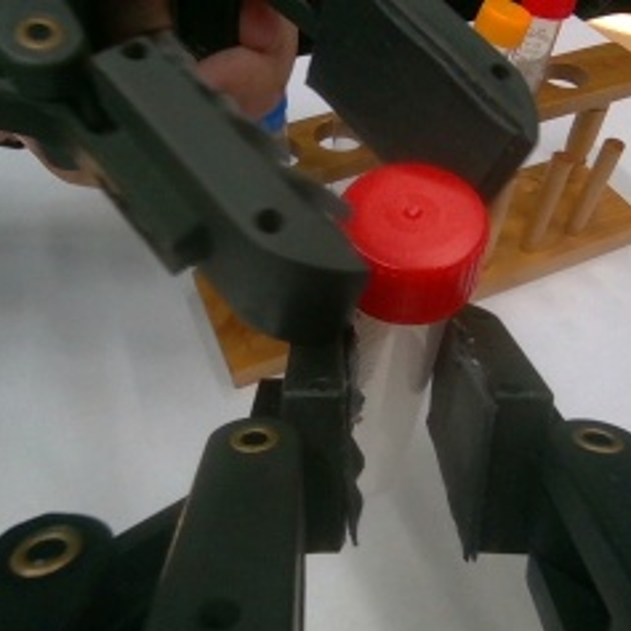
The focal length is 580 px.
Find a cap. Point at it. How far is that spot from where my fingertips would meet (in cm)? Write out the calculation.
Where the fingertips would meet: pixel (379, 363), depth ≈ 11.2 cm
Cap: pixel (411, 240), depth ≈ 6.6 cm
Ahead = object depth - fingertip depth = 6.6 - 11.2 = -4.6 cm
Right of the fingertips ≈ 0.0 cm
Down from the fingertips ≈ -1.7 cm
Straight-line distance = √(ahead² + right² + down²) = √((-4.6)² + 0.0² + (-1.7)²) = 4.9 cm
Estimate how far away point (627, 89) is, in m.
0.275
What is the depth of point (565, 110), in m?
0.266
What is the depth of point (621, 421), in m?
0.257
